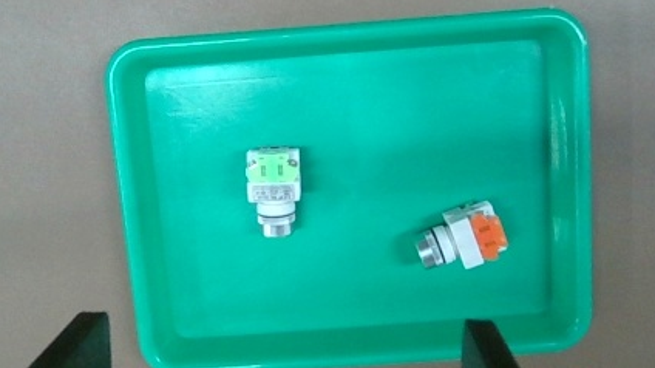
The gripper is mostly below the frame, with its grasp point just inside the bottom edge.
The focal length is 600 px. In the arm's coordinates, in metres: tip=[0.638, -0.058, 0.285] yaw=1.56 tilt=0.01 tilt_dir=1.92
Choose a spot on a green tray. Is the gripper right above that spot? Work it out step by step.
Green tray: at (424, 116)
Spot straight below the gripper: (308, 177)
Offset right in the picture ≈ 0.087 m
Offset up in the picture ≈ 0.044 m
Picture right, in the arm's axes = (cos(yaw), sin(yaw)) = (cos(1.56), sin(1.56)) = (0.011, 1.000)
Picture up, in the arm's axes = (-sin(yaw), cos(yaw)) = (-1.000, 0.011)
Move = offset right × picture right + offset up × picture up = 0.087 × (0.011, 1.000) + 0.044 × (-1.000, 0.011) = (-0.043, 0.087) m
New position = tip + move = (0.638, -0.058) + (-0.043, 0.087) = (0.595, 0.029) m
Distance to move = √((-0.043)² + 0.087²) = 0.097 m
Lined up (within 0.02 m)? 0.097 ≥ 0.02, so no
